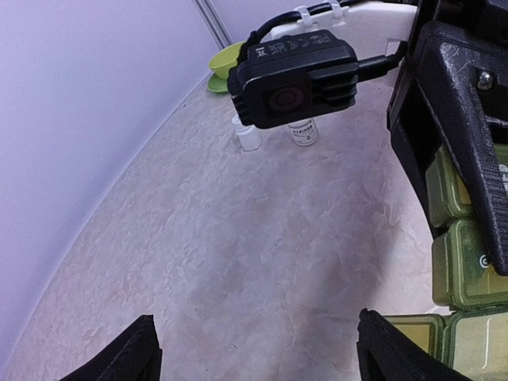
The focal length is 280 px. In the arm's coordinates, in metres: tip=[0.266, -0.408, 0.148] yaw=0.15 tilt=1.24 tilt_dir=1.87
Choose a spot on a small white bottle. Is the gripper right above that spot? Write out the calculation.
Small white bottle: pixel (304, 132)
Spot straight below the gripper: (327, 364)
Gap right in the picture ≈ 0.019 m (measured parallel to the ground, though from here the point appears left of the landing spot)
Gap up in the picture ≈ 0.254 m
Picture right, in the arm's axes = (cos(yaw), sin(yaw)) = (cos(0.15), sin(0.15)) = (0.989, 0.149)
Picture up, in the arm's axes = (-sin(yaw), cos(yaw)) = (-0.149, 0.989)
Move = gap right × picture right + gap up × picture up = 0.019 × (0.989, 0.149) + 0.254 × (-0.149, 0.989) = (-0.019, 0.254) m
Goal = tip + move = (0.266, -0.408) + (-0.019, 0.254) = (0.247, -0.154) m
Length of the move = √((-0.019)² + 0.254²) = 0.255 m
Lined up (within 0.02 m)? 0.255 ≥ 0.02, so no
